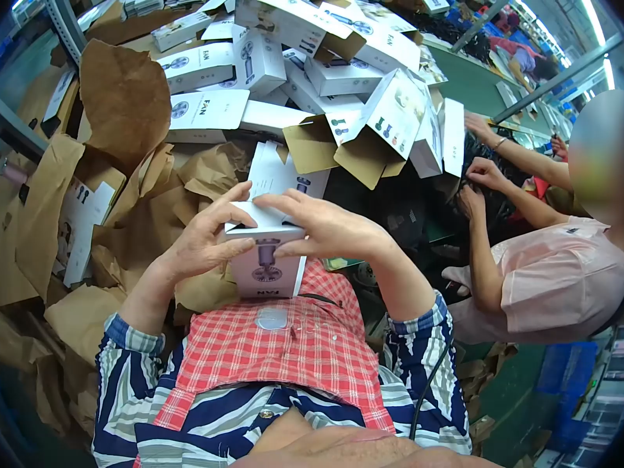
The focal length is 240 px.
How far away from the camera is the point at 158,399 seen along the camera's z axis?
14.9 cm

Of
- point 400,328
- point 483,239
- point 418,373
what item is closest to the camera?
point 418,373

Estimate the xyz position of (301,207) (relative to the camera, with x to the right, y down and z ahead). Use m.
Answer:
(-0.012, -0.030, 0.274)

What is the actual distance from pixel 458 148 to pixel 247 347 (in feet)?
1.836

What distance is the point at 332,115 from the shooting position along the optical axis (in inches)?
15.38

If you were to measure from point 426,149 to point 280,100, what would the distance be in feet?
1.088

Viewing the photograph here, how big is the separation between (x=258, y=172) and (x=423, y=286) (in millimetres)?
355

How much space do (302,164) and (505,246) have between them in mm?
561

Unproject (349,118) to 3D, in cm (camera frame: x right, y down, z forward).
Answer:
(7.0, -21.1, 40.2)

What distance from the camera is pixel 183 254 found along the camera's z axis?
254 mm

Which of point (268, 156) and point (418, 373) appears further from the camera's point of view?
point (268, 156)

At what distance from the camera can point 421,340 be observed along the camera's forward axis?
27.9cm

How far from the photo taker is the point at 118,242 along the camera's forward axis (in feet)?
1.200

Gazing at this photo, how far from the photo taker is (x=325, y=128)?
1.425 feet

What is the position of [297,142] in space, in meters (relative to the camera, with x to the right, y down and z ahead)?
(-0.026, -0.163, 0.410)

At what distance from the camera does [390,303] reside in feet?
1.064

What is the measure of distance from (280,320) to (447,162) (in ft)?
1.485

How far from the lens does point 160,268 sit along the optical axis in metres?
0.250

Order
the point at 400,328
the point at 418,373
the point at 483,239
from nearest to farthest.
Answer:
1. the point at 418,373
2. the point at 400,328
3. the point at 483,239

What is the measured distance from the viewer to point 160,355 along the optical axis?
0.298 metres

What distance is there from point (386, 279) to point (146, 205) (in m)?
0.444

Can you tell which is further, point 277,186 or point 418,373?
point 277,186
